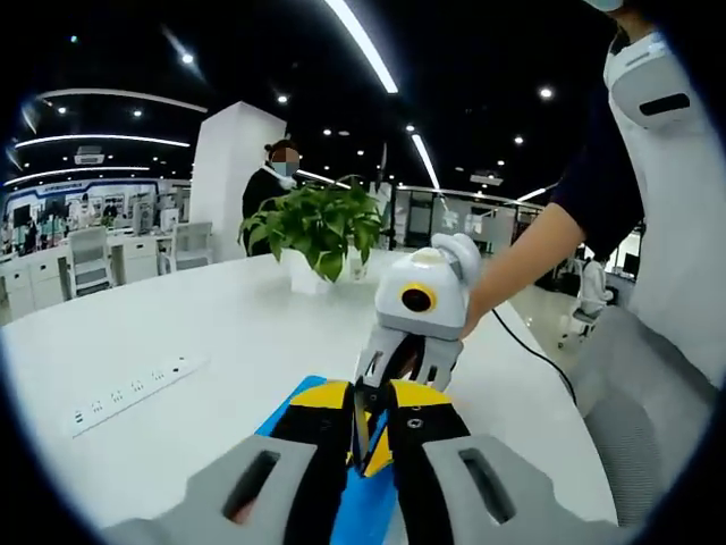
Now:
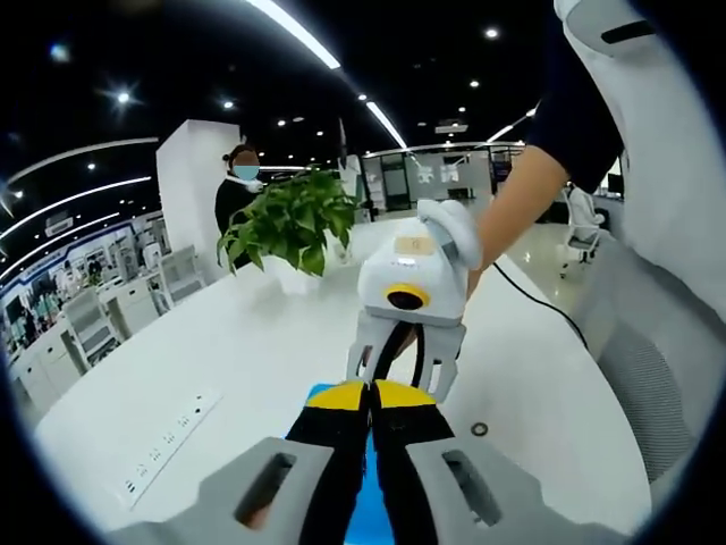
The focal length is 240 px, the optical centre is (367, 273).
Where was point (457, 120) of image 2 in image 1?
[494, 173]
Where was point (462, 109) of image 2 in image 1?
[501, 163]
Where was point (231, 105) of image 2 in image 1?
[286, 100]
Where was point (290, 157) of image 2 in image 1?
[326, 168]
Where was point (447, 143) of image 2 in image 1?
[478, 193]
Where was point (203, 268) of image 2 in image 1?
[214, 247]
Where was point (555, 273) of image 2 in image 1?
[553, 341]
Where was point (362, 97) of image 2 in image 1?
[410, 128]
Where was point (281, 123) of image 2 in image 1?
[327, 132]
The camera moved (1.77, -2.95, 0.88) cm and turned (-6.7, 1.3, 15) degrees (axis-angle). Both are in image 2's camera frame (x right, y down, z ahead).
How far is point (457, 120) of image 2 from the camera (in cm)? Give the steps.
In image 1: (494, 173)
Lens distortion: too large to triangulate
Estimated depth ~ 451.6 cm
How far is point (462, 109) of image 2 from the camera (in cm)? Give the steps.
In image 1: (501, 163)
Lens distortion: too large to triangulate
Estimated depth ~ 397.0 cm
